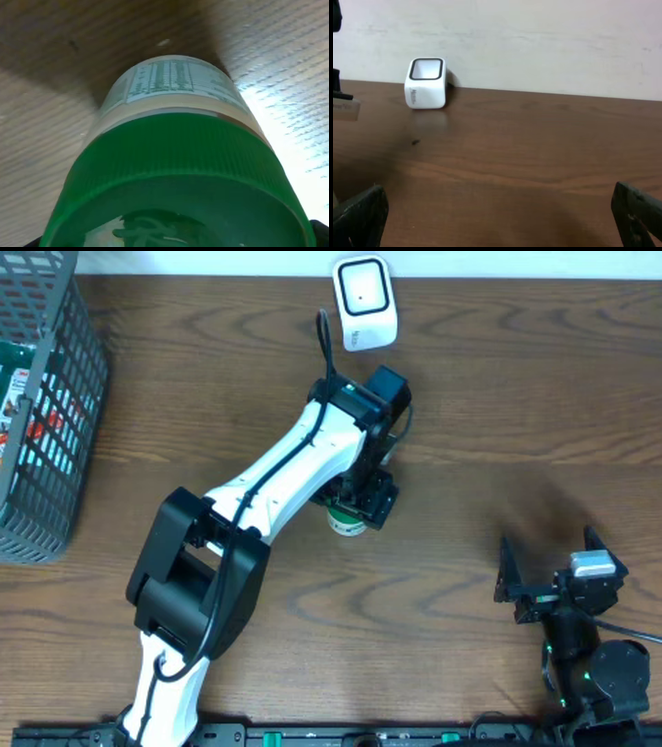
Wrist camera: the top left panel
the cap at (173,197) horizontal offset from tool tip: 3 millimetres left
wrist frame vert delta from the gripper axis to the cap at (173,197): 35 millimetres up
